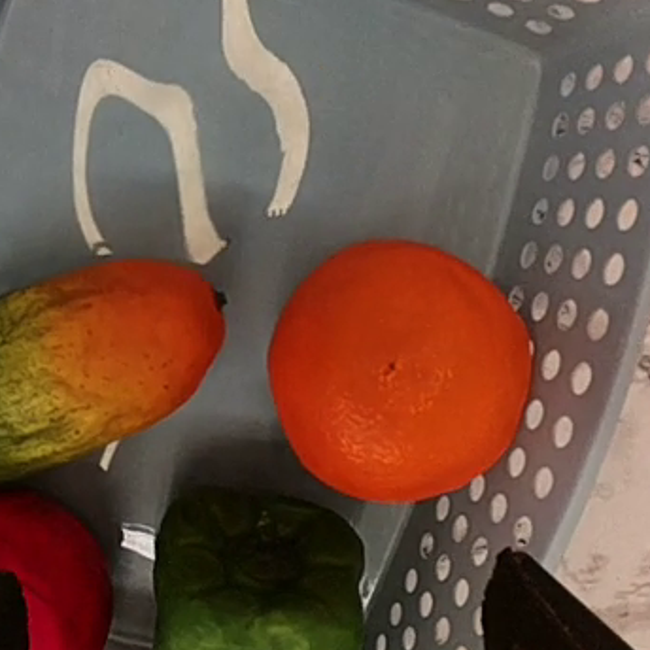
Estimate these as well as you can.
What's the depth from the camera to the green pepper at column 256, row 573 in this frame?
175 millimeters
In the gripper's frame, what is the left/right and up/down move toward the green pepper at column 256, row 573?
right by 3 millimeters, down by 66 millimeters
